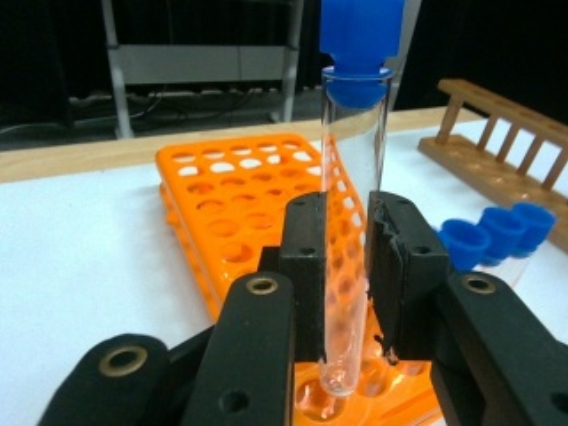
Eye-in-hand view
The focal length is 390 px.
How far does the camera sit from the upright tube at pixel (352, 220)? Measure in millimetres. 83 millimetres
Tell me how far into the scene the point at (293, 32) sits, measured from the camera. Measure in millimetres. 1717 millimetres
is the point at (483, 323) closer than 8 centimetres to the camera yes
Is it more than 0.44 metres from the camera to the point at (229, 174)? no
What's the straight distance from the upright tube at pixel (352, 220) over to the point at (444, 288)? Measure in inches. 0.9 inches
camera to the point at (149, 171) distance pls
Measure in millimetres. 359 millimetres
